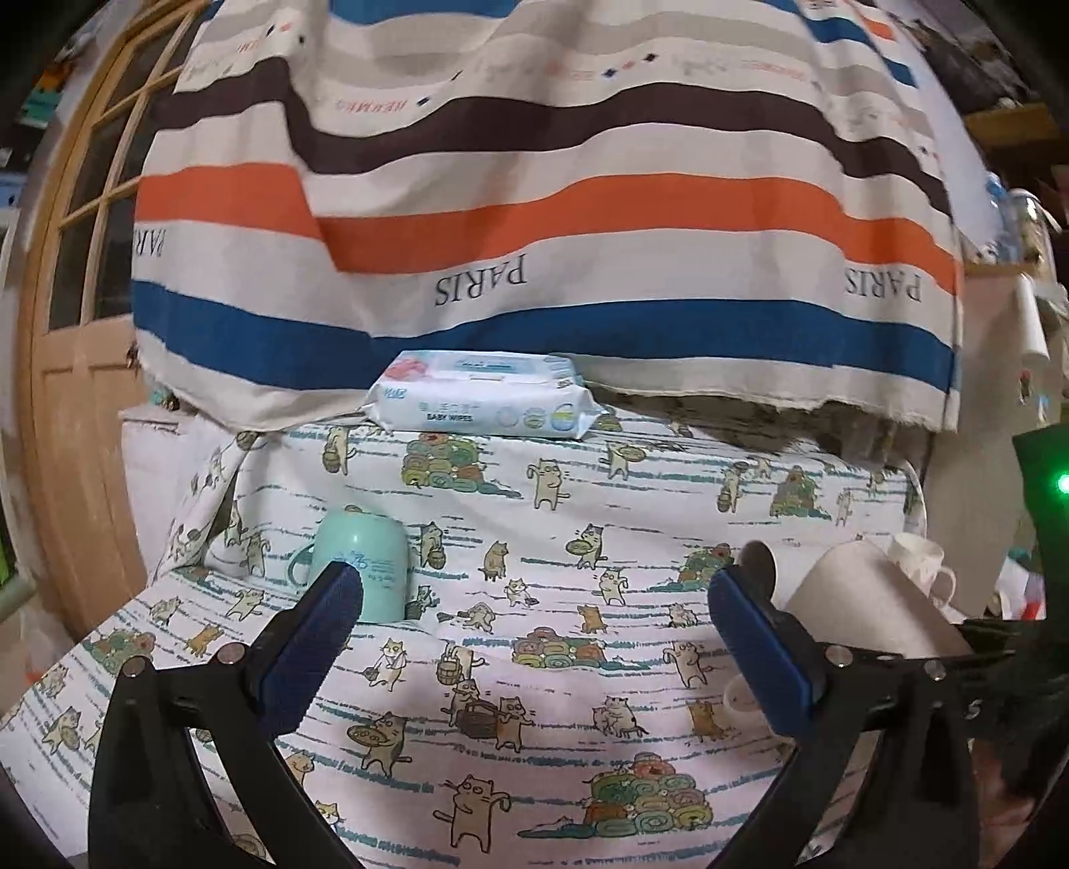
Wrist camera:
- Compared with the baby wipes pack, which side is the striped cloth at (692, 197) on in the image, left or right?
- right
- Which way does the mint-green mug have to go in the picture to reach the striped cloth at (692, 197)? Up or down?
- up
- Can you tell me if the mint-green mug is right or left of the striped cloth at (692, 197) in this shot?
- left
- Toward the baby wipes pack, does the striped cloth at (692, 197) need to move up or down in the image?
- down
